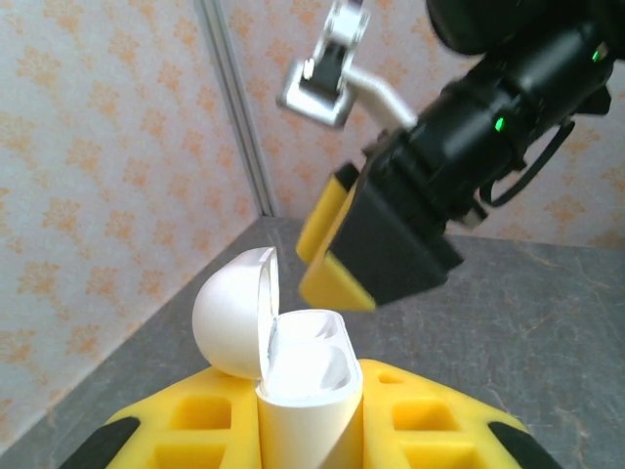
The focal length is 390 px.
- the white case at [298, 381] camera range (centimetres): 7
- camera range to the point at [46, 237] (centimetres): 54
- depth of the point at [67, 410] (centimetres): 53
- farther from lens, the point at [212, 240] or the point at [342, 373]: point at [212, 240]
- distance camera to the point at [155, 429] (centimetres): 6
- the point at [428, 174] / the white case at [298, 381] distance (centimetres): 13
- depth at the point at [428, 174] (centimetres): 18
